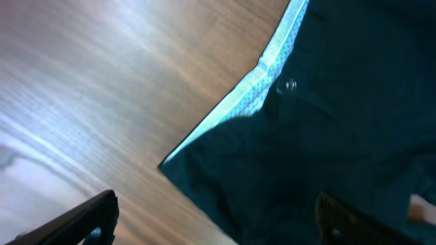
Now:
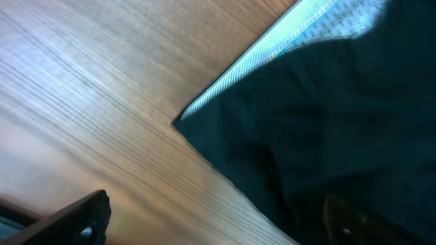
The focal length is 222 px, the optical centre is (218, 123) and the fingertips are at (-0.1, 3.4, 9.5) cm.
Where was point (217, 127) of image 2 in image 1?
[186, 168]
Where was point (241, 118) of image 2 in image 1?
[200, 161]
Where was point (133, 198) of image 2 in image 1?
[128, 228]
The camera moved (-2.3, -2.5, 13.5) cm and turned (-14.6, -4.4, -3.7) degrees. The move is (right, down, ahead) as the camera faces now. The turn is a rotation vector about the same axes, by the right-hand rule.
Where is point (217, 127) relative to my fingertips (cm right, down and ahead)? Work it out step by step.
Same point in image 1: (186, 168)
Lens distortion: small
Corrected for the turn = (186, 168) rotated by (14.6, 4.4, 3.7) degrees = (203, 109)
Shift in y = 109 − 127 = -18 px
Pixels from centre = 109 − 123 = -14 px
Depth = (focal length × move down − pixels from centre × move ahead) / shift = (222 × (-2.5) − (-14) × 13.5) / (-18) = (-555 − (-189)) / (-18) = -366 / (-18) = 20.3 cm
Right of the camera = (x − centre x) × depth / focal length = (217 − 218) × 20.3 / 222 = -0.1 cm
Down from the camera = (y − centre y) × depth / focal length = (127 − 123) × 20.3 / 222 = 0.4 cm
Offset = (right, down, depth) − fingertips = (-0.1, 0.4, 20.3) − (-0.1, 3.4, 9.5) = (0.0, -3.0, 10.8) cm
If I closed now, would that point be between the fingertips? no
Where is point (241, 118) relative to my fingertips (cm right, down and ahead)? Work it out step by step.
Same point in image 1: (200, 161)
Lens distortion: small
Corrected for the turn = (200, 161) rotated by (14.6, 4.4, 3.7) degrees = (217, 103)
Shift in x = 217 − 241 = -24 px
Pixels from centre = 217 − 218 = -1 px
Depth = (focal length × move right − pixels from centre × move ahead) / shift = (222 × (-2.3) − (-1) × 13.5) / (-24) = (-510.6 − (-13.5)) / (-24) = -497.1 / (-24) = 20.7 cm
Right of the camera = (x − centre x) × depth / focal length = (241 − 218) × 20.7 / 222 = 2.1 cm
Down from the camera = (y − centre y) × depth / focal length = (118 − 123) × 20.7 / 222 = -0.5 cm
Offset = (right, down, depth) − fingertips = (2.1, -0.5, 20.7) − (-0.1, 3.4, 9.5) = (2.2, -3.9, 11.2) cm
If I closed now, would that point be between the fingertips? no
